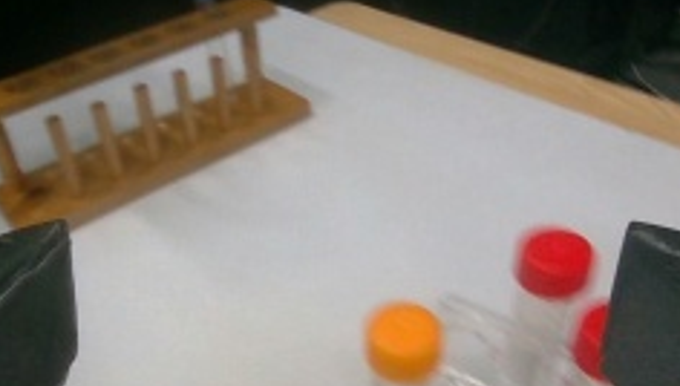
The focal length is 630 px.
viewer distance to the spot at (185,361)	0.310 m
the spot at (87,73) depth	0.398 m
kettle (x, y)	not in view
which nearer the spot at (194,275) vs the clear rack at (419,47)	clear rack not found
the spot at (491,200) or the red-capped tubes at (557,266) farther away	the spot at (491,200)
